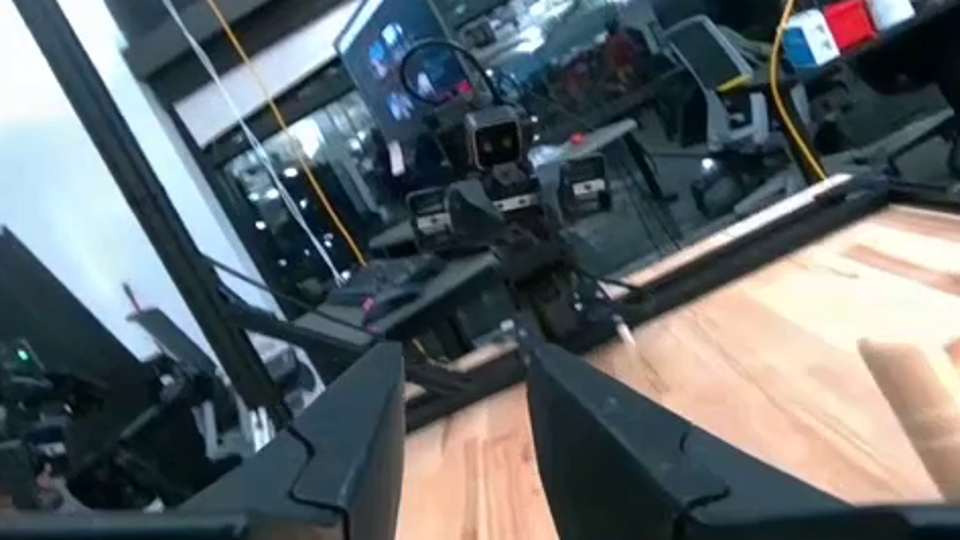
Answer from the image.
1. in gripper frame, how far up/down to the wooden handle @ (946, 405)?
It's 3.6 cm down.
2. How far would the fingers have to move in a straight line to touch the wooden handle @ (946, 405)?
13.4 cm from the fingertips.
